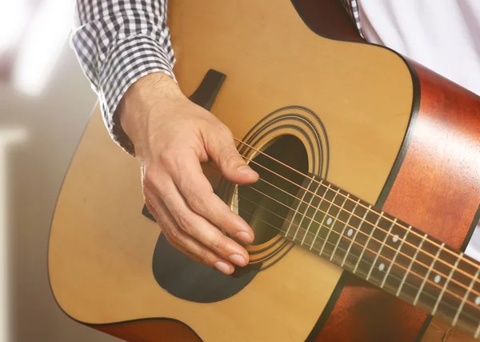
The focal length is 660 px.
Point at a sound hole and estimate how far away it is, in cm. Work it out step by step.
Pixel: (273, 174)
Edges: (252, 243), (293, 135)
Span in the image = √((293 - 252)² + (243 - 135)²) = 116 px
Physical span ≈ 10.0 cm
Distance = focal length · physical span / span in the image = 660 · 10.0 / 116 = 56.9 cm
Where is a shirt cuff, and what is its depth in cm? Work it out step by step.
Pixel: (126, 74)
Edges: (108, 130), (146, 35)
Span in the image = √((146 - 108)² + (130 - 35)²) = 102 px
Physical span ≈ 9.5 cm
Distance = focal length · physical span / span in the image = 660 · 9.5 / 102 = 61.5 cm
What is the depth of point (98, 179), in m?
0.680
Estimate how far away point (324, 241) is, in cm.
50.6
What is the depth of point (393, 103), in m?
0.519
